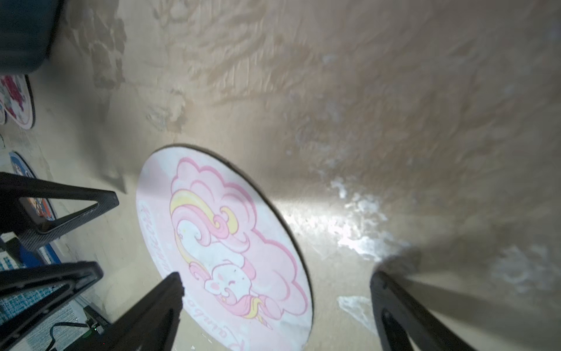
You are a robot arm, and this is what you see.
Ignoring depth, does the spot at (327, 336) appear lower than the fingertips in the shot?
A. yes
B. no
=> A
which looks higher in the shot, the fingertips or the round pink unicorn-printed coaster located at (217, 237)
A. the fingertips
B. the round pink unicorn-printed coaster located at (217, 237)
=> B
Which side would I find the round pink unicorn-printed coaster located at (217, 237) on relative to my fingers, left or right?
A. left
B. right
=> A
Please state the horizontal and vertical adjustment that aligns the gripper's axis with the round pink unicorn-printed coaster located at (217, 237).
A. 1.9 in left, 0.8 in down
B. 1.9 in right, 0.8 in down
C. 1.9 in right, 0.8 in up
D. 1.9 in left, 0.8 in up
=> A
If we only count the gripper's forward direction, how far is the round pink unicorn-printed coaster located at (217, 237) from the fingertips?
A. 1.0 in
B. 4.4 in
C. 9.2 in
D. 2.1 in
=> D
